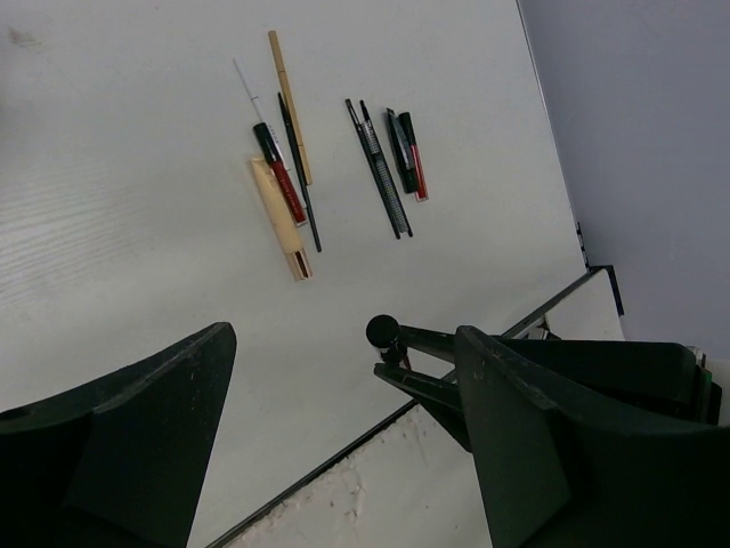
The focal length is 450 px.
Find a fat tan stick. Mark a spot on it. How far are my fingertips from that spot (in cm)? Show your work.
Where the fingertips would meet: at (343, 332), depth ≈ 14.9 cm
Fat tan stick: at (272, 196), depth ≈ 41.8 cm
Ahead = object depth - fingertip depth = 41.8 - 14.9 = 26.9 cm
Right of the fingertips ≈ -7.7 cm
Down from the fingertips ≈ -9.6 cm
Distance = √(ahead² + right² + down²) = √(26.9² + (-7.7)² + (-9.6)²) = 29.6 cm
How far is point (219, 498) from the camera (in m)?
0.40
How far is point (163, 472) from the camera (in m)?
0.10
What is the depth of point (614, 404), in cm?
8.1
